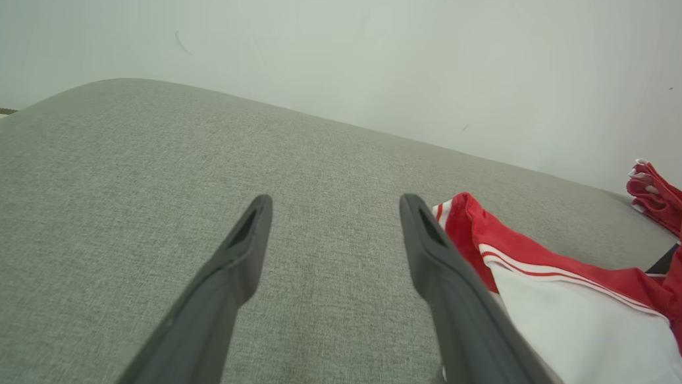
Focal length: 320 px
How much more distant than the spot at pixel (462, 283) is the spot at pixel (328, 336)?
=> approx. 111 millimeters
How much more distant than the spot at pixel (131, 246) is the spot at pixel (627, 292)?
=> approx. 35 millimeters
How much more distant than the spot at pixel (546, 265) is the spot at pixel (448, 136)?
=> approx. 431 millimeters
At what distance from the camera does the spot at pixel (418, 133) appear?
=> approx. 645 millimeters
How far would I have to move to get from the spot at pixel (448, 136) to the spot at pixel (627, 292) in a straight line?
=> approx. 461 millimeters
how far away is the spot at pixel (462, 283) from the spot at pixel (328, 336)
=> approx. 131 millimeters
What's the as-the-crow-flies distance from the spot at pixel (546, 265) to the spot at pixel (131, 246)?
=> approx. 268 millimeters
